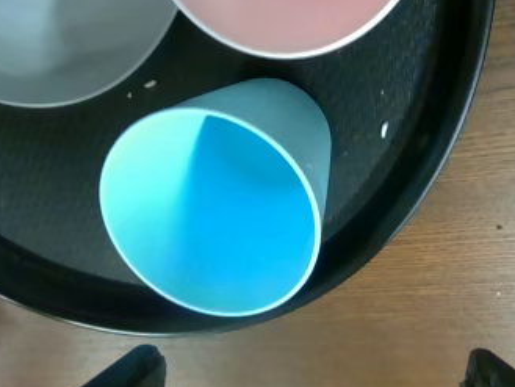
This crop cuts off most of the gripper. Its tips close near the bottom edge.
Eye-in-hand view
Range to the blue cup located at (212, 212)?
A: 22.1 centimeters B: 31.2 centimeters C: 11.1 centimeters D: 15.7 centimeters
A
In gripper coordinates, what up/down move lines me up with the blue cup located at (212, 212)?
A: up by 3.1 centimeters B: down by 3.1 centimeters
B
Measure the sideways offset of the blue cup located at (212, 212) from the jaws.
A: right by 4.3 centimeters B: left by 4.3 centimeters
B
